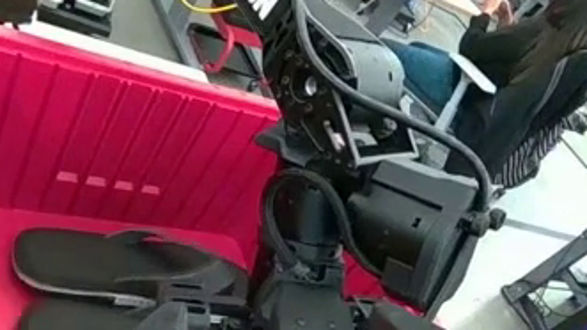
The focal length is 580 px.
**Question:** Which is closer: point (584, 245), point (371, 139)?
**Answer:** Point (371, 139)

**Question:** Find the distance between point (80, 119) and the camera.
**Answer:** 21.3 inches

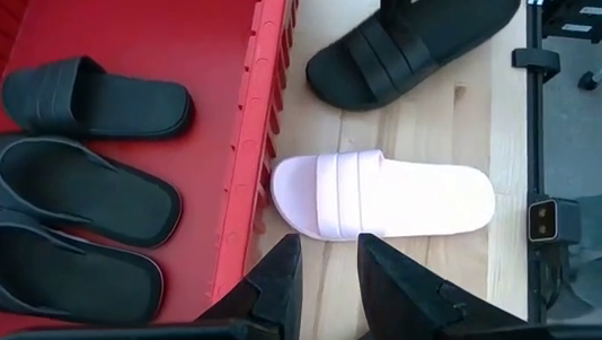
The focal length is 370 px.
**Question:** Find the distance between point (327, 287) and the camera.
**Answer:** 16.3 inches

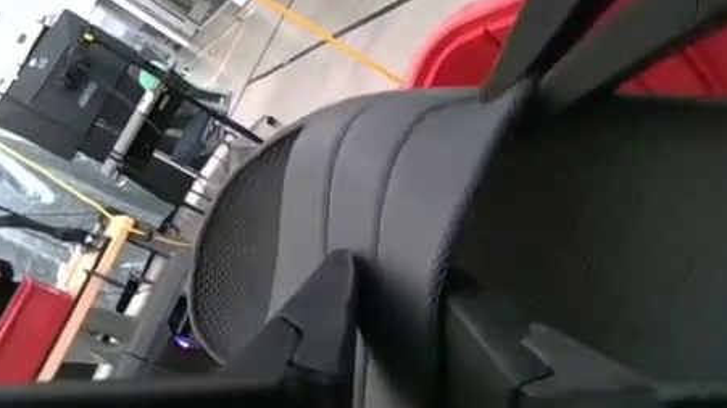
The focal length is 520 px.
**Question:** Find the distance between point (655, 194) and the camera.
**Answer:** 4.5 inches

